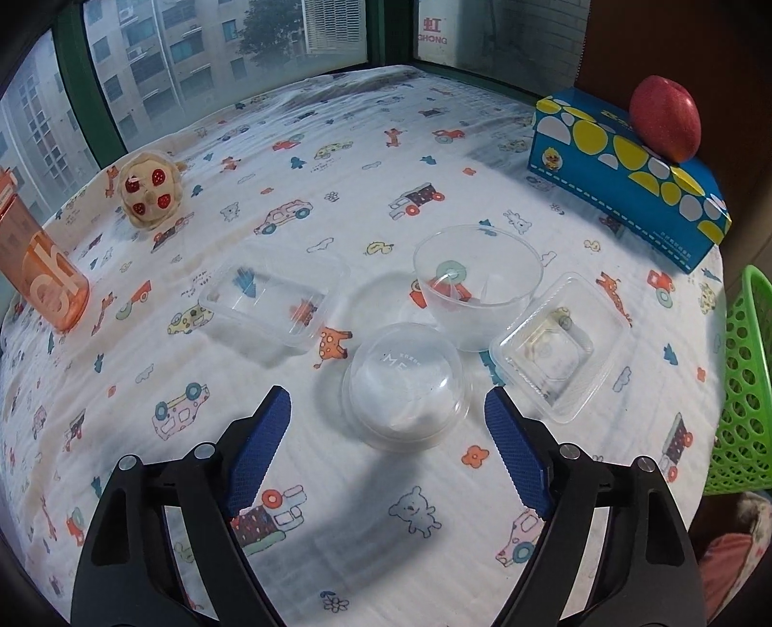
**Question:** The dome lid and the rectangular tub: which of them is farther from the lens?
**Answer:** rectangular tub

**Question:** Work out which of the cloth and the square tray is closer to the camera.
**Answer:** cloth

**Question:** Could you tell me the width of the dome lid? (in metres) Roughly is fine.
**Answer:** 0.07

